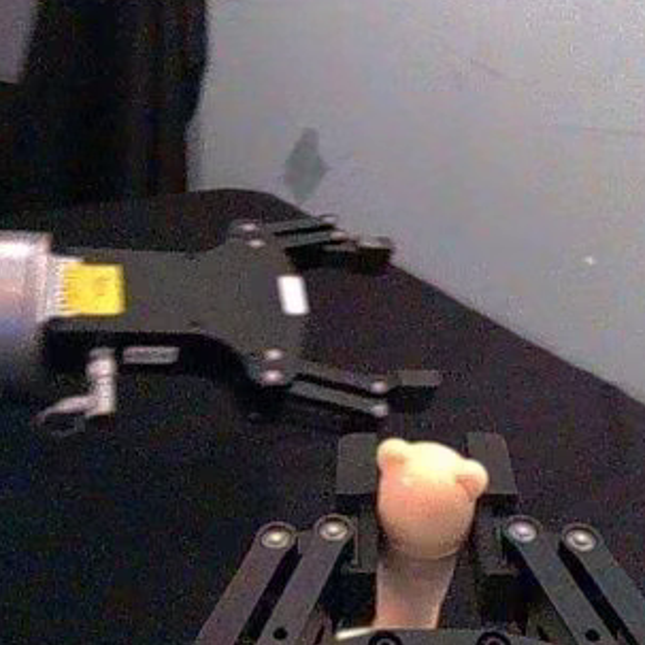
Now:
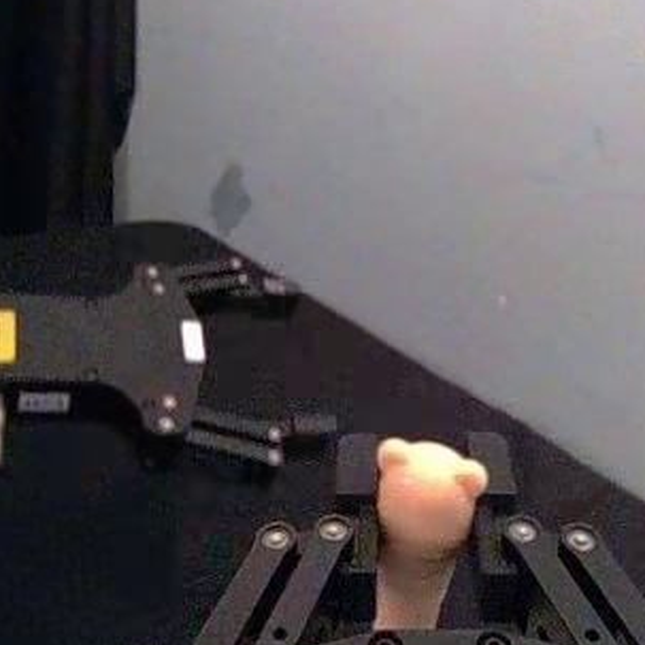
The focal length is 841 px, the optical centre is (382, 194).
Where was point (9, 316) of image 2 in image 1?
[115, 270]
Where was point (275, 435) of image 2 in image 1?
[379, 387]
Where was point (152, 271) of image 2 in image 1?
[248, 227]
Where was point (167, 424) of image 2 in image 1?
[272, 376]
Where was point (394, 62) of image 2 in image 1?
[473, 21]
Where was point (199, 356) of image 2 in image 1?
[300, 310]
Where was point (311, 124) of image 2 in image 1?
[388, 87]
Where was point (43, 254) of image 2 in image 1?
[125, 222]
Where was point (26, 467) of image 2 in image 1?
[123, 425]
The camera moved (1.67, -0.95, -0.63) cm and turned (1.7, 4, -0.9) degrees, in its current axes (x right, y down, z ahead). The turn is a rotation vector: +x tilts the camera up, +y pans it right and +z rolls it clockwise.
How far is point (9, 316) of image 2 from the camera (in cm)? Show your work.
In image 1: (115, 270)
Lens distortion: small
Without the rotation = (115, 270) rotated by (-1.7, -4, 0.9) degrees = (46, 293)
Parallax in x = 46 − 9 = 37 px
Pixels from centre = 46 − 382 = -336 px
Depth = (focal length × move right − pixels from centre × move ahead) / parallax = (841 × 1.67 − (-336) × (-0.63)) / 37 = (1404.47 − 211.68) / 37 = 1192.79 / 37 = 32.2 cm
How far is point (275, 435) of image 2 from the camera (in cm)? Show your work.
In image 1: (379, 387)
Lens distortion: small
Without the rotation = (379, 387) rotated by (-1.7, -4, 0.9) degrees = (317, 414)
Parallax in x = 317 − 275 = 42 px
Pixels from centre = 317 − 382 = -65 px
Depth = (focal length × move right − pixels from centre × move ahead) / parallax = (841 × 1.67 − (-65) × (-0.63)) / 42 = (1404.47 − 40.95) / 42 = 1363.52 / 42 = 32.5 cm
